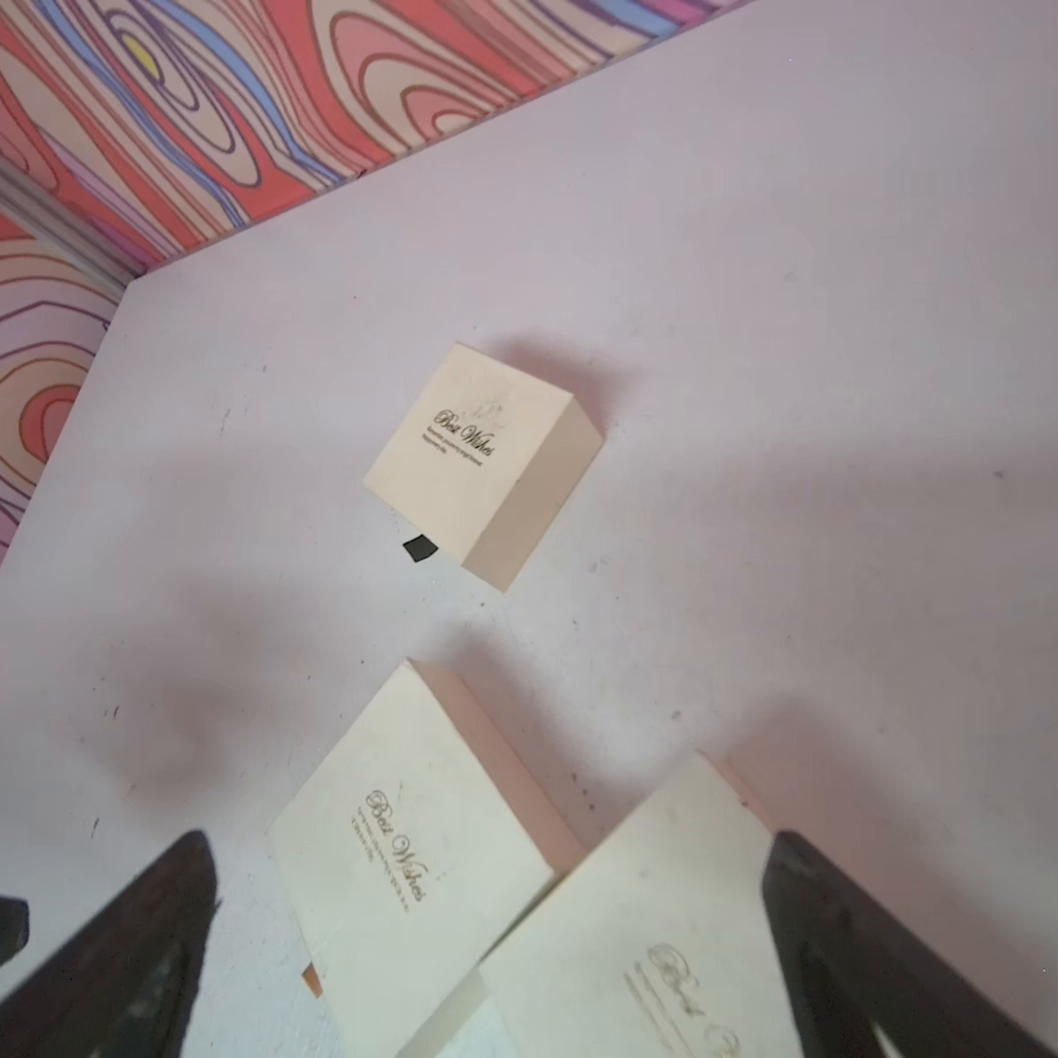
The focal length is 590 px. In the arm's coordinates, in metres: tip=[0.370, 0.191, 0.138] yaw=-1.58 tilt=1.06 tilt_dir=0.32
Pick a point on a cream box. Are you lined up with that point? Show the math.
Cream box: pixel (636, 967)
Going straight down, the gripper lands at: (651, 874)
Offset right in the image ≈ -0.007 m
Offset up in the image ≈ -0.020 m
Image right, in the arm's axes = (cos(yaw), sin(yaw)) = (cos(-1.58), sin(-1.58)) = (-0.009, -1.000)
Image up, in the arm's axes = (-sin(yaw), cos(yaw)) = (1.000, -0.009)
Move = offset right * image right + offset up * image up = -0.007 * (-0.009, -1.000) + (-0.020) * (1.000, -0.009) = (-0.020, 0.007) m
Target = tip + move = (0.370, 0.191) + (-0.020, 0.007) = (0.350, 0.198) m
Distance to move = sqrt((-0.020)^2 + 0.007^2) = 0.021 m
Lined up (within 0.02 m)? 0.021 >= 0.02, so no
